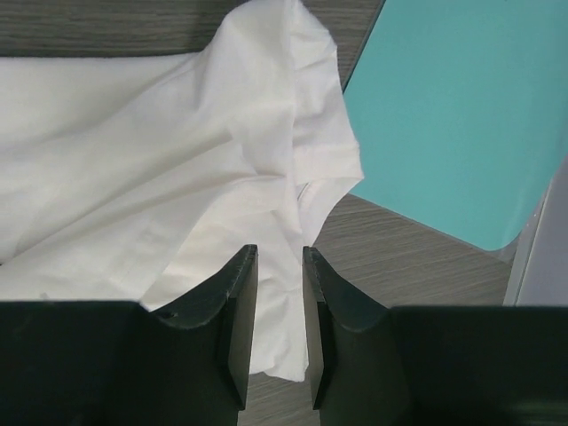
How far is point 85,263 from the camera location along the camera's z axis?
21.6 cm

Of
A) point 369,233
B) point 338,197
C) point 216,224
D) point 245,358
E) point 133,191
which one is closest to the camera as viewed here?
point 245,358

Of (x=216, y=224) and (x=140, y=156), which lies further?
(x=216, y=224)

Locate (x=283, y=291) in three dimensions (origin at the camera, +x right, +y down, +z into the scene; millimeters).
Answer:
(-1, 61, 270)

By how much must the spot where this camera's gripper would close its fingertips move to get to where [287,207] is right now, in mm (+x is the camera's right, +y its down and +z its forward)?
(4, -22, 100)

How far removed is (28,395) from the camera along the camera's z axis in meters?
0.030

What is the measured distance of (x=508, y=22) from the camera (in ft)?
0.874

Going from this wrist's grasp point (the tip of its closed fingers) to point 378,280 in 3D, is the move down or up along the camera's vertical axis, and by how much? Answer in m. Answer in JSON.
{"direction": "down", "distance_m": 0.044}

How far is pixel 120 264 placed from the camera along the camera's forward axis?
22.5 cm

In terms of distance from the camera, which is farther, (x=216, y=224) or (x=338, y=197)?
(x=338, y=197)

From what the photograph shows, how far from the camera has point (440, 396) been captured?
30mm

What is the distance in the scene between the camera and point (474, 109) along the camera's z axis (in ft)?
0.933

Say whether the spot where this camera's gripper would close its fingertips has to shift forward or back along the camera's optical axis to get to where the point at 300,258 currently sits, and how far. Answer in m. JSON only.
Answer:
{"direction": "forward", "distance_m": 0.100}

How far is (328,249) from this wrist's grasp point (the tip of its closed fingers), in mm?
140

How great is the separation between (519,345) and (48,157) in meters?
0.218

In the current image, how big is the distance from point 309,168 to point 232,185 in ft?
0.174

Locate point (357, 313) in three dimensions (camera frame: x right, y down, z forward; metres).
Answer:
(0.016, 0.022, 0.076)

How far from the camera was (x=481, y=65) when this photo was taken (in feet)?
0.892

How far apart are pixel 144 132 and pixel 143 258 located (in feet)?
0.271

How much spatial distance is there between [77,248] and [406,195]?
24.5 centimetres

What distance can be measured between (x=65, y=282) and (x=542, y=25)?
401 millimetres

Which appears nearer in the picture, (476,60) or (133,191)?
(133,191)

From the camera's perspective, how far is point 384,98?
254 millimetres

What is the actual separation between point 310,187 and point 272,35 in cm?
10.5

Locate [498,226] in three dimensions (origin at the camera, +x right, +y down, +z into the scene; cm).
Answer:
(21.2, 1.4, 34.3)

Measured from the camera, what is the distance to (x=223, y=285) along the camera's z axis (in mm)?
97

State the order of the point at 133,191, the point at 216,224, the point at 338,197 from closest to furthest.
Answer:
the point at 133,191 < the point at 216,224 < the point at 338,197
